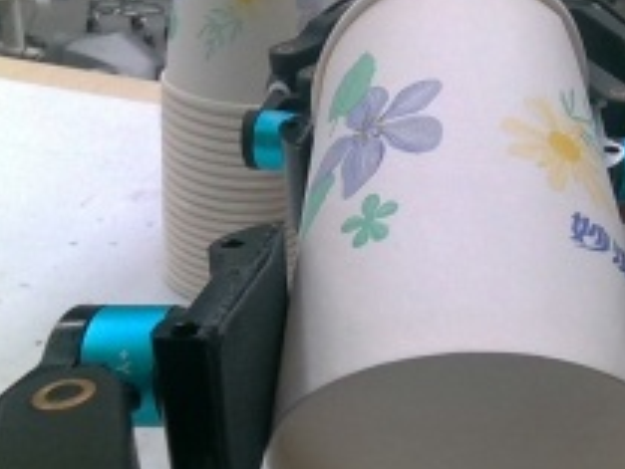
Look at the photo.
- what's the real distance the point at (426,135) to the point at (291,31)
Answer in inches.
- 7.1 inches
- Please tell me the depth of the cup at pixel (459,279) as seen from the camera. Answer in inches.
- 3.1 inches
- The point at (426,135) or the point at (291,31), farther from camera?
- the point at (291,31)
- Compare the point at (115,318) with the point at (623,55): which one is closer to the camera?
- the point at (115,318)
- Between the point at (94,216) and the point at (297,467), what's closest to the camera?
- the point at (297,467)
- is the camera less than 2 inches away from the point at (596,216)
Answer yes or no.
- no
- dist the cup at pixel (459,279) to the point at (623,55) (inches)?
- 5.3 inches
